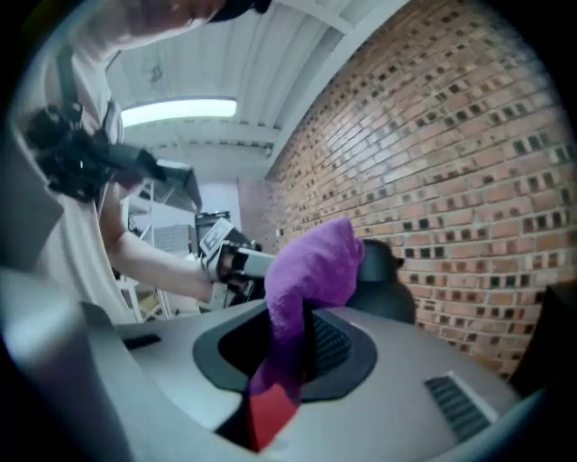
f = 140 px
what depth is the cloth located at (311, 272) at 9.5 cm
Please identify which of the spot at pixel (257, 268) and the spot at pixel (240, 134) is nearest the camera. the spot at pixel (257, 268)
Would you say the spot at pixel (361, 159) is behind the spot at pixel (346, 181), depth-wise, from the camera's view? no
